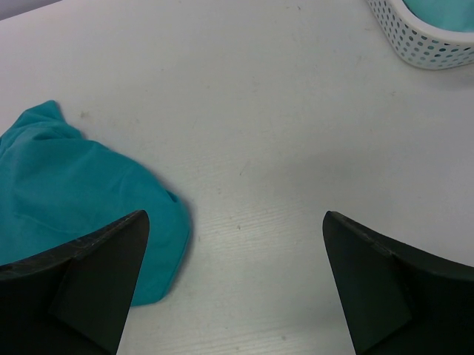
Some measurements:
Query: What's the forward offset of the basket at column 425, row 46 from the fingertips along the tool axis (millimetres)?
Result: 234
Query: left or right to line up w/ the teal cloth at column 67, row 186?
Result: left
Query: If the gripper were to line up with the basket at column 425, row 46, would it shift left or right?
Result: right
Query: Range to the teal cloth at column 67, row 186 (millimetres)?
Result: 364
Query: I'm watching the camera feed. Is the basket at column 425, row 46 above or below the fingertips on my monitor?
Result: above
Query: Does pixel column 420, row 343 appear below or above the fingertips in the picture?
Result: below
